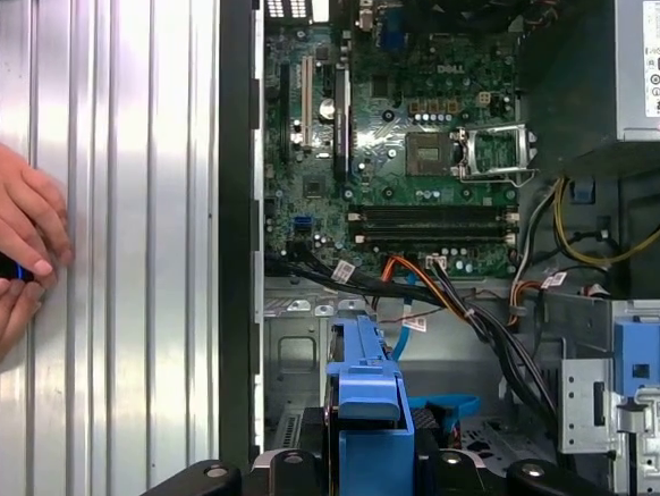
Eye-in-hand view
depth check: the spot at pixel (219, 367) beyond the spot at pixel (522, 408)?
No
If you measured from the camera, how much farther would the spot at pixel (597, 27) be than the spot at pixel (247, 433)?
1.8 in
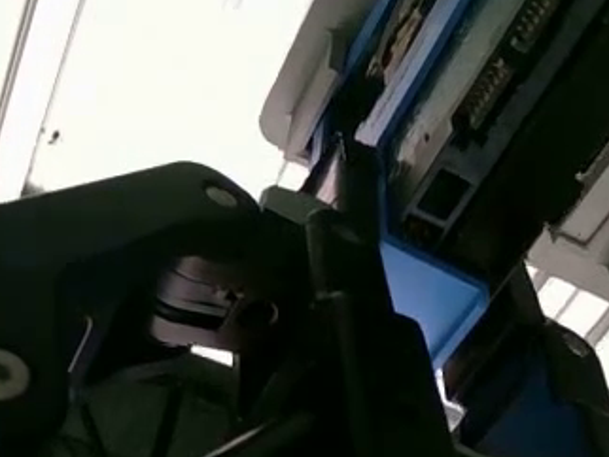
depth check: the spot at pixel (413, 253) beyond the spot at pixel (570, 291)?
No
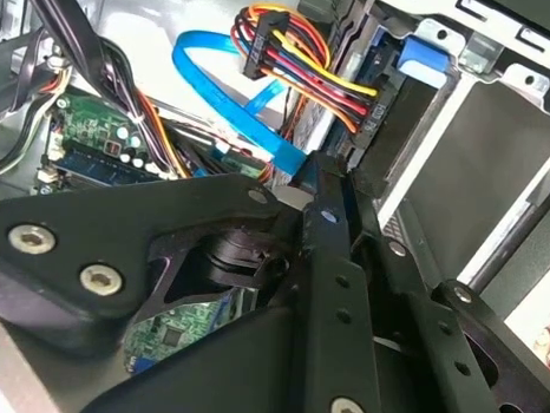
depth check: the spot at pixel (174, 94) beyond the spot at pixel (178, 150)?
Yes
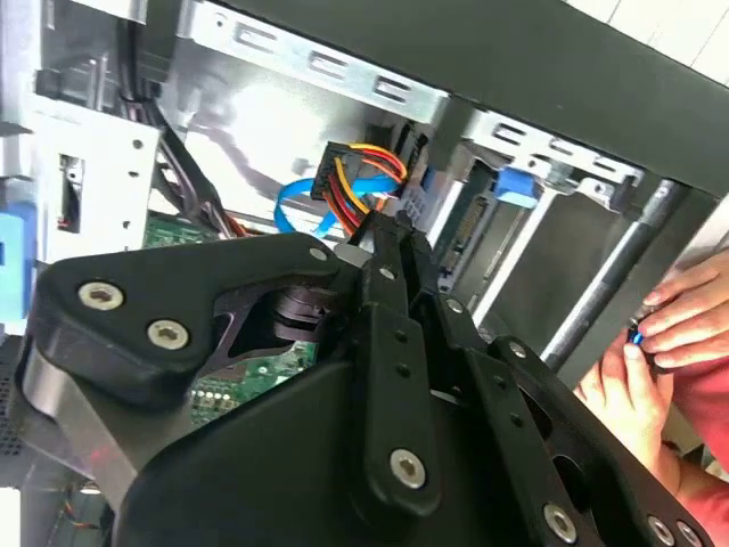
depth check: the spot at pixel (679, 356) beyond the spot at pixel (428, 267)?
Yes
